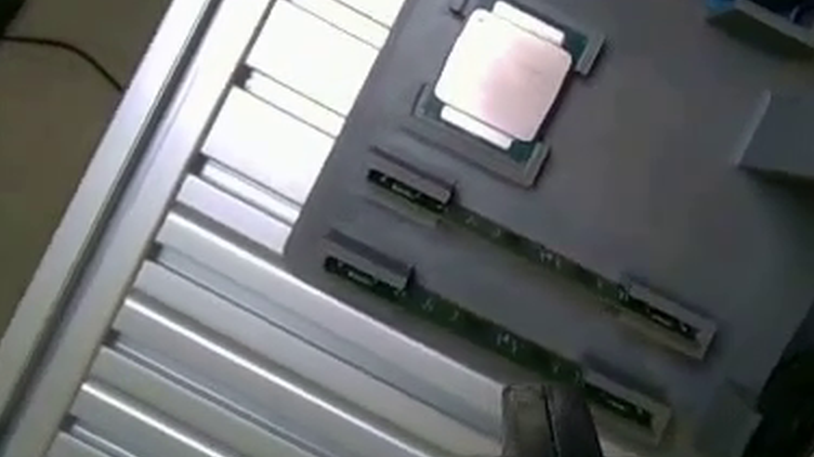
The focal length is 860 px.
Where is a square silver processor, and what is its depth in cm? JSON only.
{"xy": [507, 66], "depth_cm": 31.7}
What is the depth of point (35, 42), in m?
1.163
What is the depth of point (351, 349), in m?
0.343
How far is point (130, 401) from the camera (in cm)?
34.6
